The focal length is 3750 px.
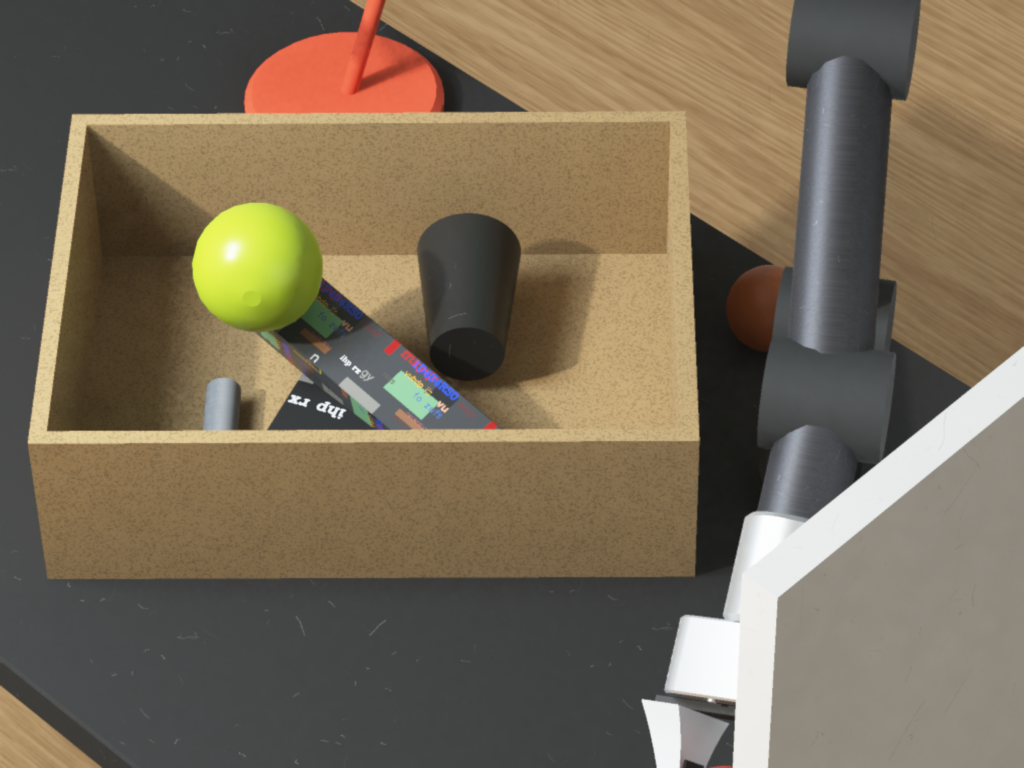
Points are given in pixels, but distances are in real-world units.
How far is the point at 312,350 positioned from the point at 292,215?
8.9cm

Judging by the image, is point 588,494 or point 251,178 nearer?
point 588,494

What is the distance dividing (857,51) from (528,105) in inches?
68.38

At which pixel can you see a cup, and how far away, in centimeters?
(468, 292), 240.3 centimeters

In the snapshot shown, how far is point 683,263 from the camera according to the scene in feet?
7.672

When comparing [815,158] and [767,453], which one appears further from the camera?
[767,453]

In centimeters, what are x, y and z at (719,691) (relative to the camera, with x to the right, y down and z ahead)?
(11.1, 16.4, 199.8)

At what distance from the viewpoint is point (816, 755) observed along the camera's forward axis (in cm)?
170.2

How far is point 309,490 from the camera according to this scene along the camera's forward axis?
2.261m

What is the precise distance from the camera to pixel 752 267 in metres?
2.511

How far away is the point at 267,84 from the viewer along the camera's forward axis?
262.3 centimetres

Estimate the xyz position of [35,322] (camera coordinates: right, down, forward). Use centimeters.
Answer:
(-31.5, -4.1, 248.1)

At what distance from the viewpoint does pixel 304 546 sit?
2.296 m

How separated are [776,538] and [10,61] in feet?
2.933

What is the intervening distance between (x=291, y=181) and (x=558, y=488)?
339 mm

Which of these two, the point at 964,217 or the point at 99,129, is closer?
the point at 99,129

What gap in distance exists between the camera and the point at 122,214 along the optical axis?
2.494m

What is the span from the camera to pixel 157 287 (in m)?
2.499
